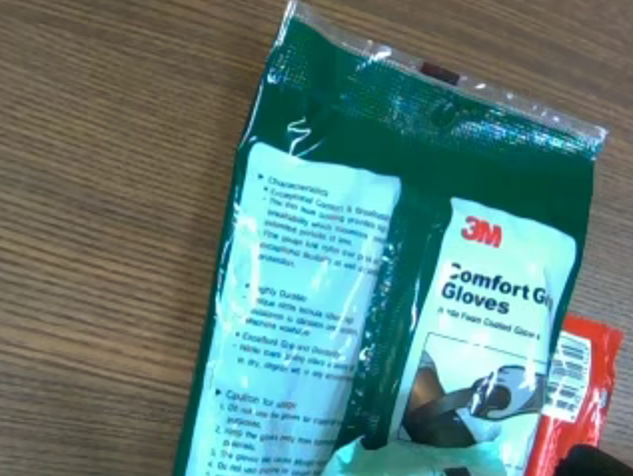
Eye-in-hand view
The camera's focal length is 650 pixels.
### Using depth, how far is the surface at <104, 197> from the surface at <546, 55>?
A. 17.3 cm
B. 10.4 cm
A.

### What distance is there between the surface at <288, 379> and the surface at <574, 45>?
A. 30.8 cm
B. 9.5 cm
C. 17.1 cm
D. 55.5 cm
C.

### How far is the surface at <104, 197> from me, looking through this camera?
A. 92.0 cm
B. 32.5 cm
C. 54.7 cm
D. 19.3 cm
D.

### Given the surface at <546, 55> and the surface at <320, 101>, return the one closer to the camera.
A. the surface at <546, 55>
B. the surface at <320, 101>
B.

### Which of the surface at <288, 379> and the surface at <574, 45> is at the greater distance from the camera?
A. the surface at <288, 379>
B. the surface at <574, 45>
B.

